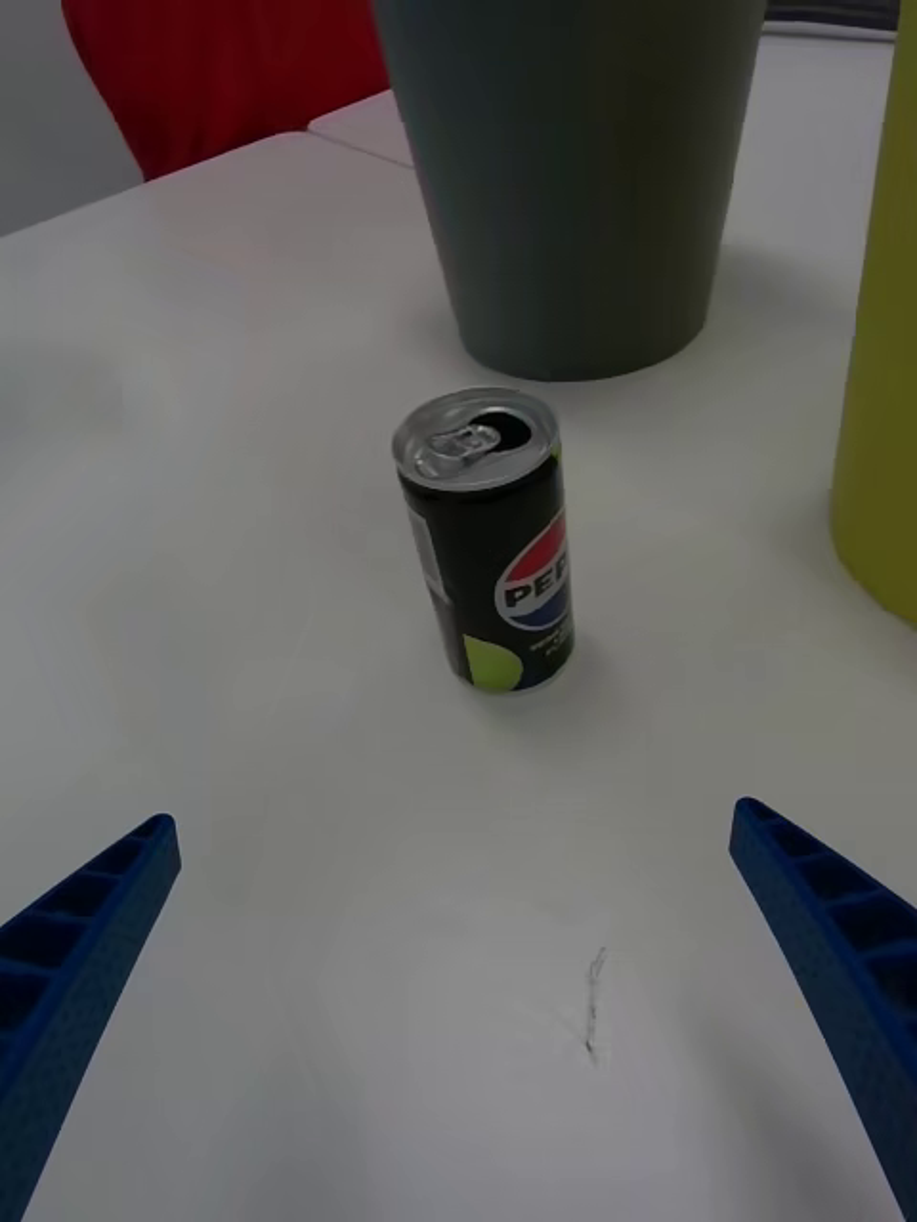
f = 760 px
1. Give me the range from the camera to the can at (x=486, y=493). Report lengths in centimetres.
21.5
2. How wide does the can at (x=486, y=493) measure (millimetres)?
48
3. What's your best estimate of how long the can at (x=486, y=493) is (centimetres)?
10.8
